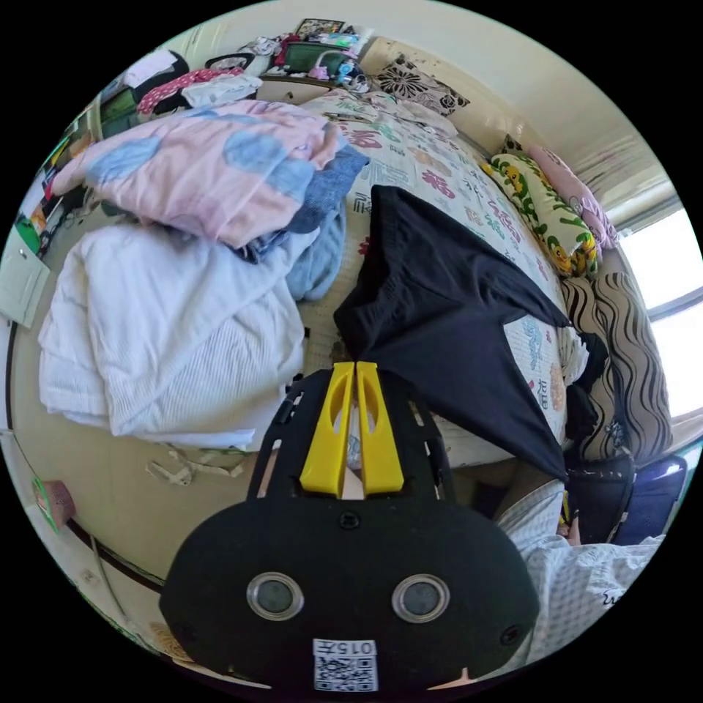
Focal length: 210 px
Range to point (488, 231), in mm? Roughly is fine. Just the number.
464
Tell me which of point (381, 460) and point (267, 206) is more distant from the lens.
point (267, 206)
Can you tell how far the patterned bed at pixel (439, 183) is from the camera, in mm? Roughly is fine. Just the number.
442
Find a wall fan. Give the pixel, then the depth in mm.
No wall fan visible
